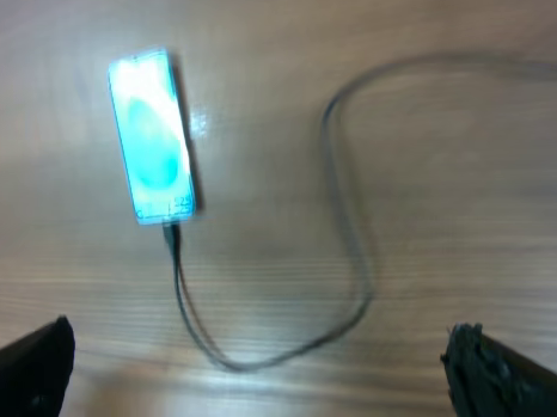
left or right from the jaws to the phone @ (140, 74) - left
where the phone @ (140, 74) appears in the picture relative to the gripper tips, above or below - above
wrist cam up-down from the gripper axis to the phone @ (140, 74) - 1.2 inches up
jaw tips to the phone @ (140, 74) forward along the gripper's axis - 11.3 inches
